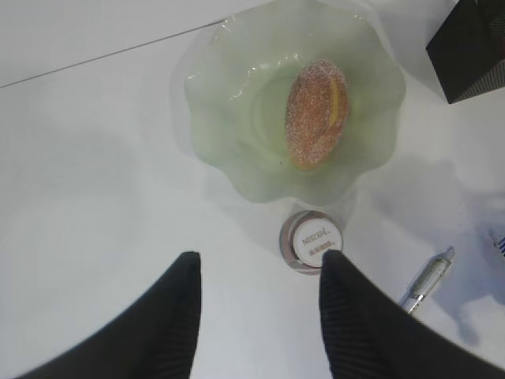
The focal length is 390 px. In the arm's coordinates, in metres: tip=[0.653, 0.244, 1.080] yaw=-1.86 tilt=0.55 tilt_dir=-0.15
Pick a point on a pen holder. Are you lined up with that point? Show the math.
Pen holder: at (465, 50)
Spot straight below the gripper: (278, 255)
Offset right in the picture ≈ 0.176 m
Offset up in the picture ≈ 0.192 m
Picture right, in the arm's axes = (cos(yaw), sin(yaw)) = (cos(-1.86), sin(-1.86)) = (-0.285, -0.958)
Picture up, in the arm's axes = (-sin(yaw), cos(yaw)) = (0.958, -0.285)
Move = offset right * picture right + offset up * picture up = 0.176 * (-0.285, -0.958) + 0.192 * (0.958, -0.285) = (0.134, -0.223) m
Target = tip + move = (0.653, 0.244) + (0.134, -0.223) = (0.787, 0.021) m
Length of the move = sqrt(0.134^2 + (-0.223)^2) = 0.260 m
Lined up (within 0.02 m)? 0.260 >= 0.02, so no
